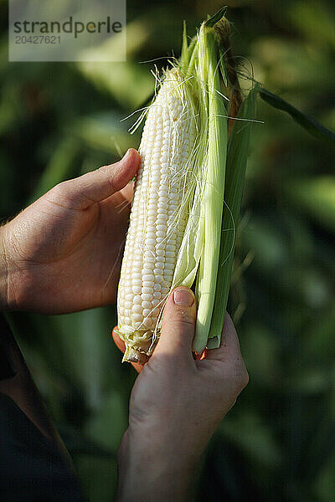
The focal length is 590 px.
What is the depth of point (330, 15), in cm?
52.6
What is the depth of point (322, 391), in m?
0.55
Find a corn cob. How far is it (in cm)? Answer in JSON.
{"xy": [183, 196], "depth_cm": 41.4}
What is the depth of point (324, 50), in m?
0.54
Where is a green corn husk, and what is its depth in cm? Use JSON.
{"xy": [208, 181], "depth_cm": 40.6}
